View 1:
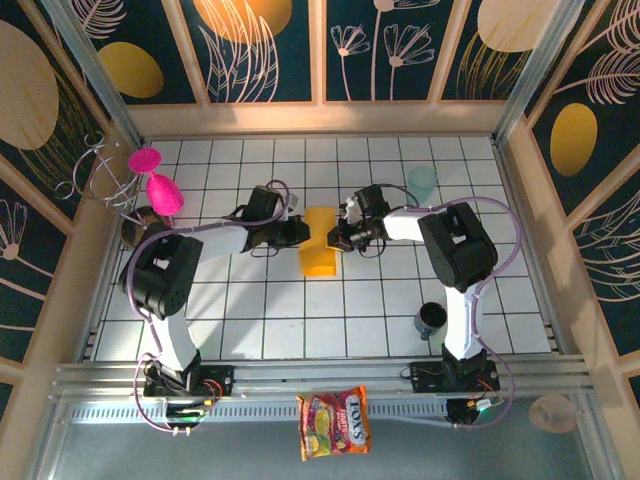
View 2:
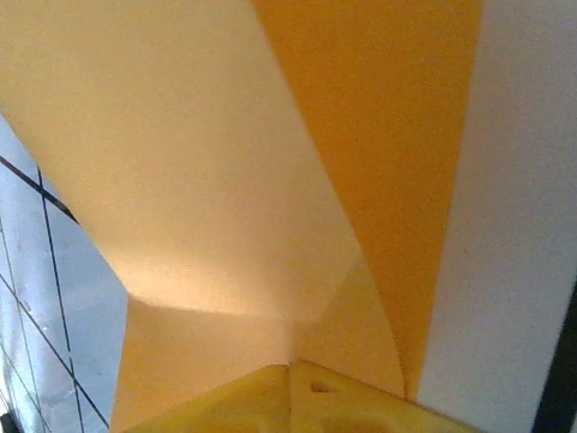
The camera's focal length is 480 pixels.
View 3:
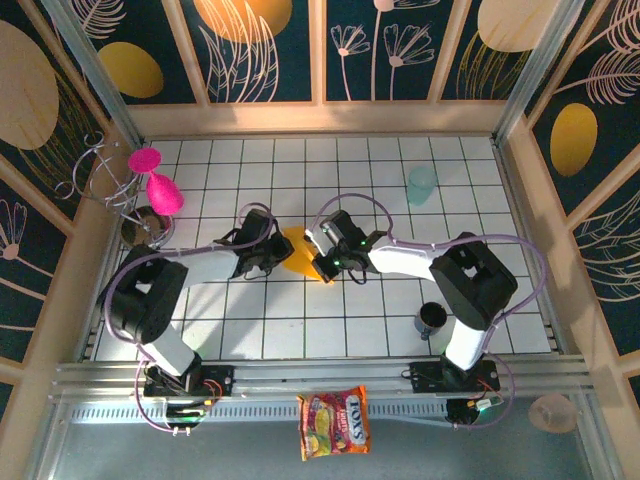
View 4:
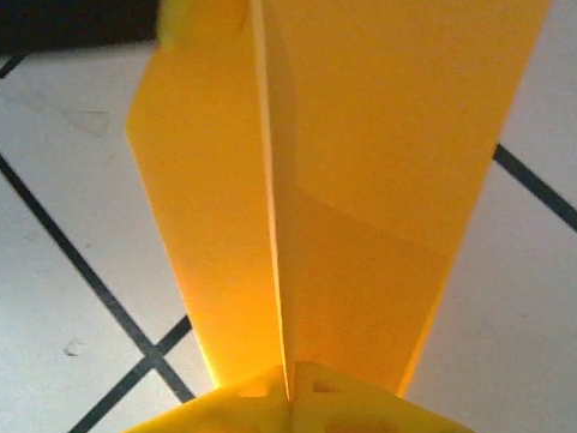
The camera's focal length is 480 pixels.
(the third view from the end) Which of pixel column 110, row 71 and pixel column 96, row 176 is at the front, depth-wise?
Pixel column 110, row 71.
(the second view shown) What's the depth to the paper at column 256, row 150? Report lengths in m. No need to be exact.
0.08 metres.
